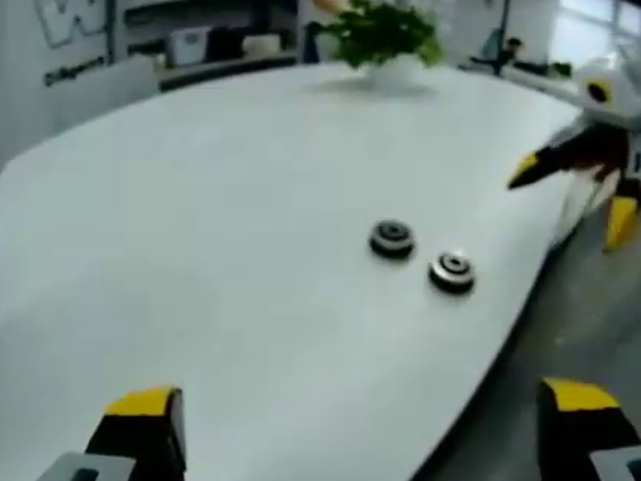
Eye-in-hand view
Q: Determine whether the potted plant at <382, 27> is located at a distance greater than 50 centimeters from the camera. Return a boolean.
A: true
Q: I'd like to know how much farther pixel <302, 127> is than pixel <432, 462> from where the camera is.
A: My estimate is 42.6 centimeters.
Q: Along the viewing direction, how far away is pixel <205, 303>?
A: Close to 25.6 centimeters.
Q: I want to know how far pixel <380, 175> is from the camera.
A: 43.1 centimeters.
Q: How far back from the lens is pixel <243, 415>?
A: Roughly 18.2 centimeters from the viewpoint.
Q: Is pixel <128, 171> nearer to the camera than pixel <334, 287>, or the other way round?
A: Pixel <334, 287>, by the look of it.
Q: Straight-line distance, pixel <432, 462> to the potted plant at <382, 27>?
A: approx 93.2 centimeters
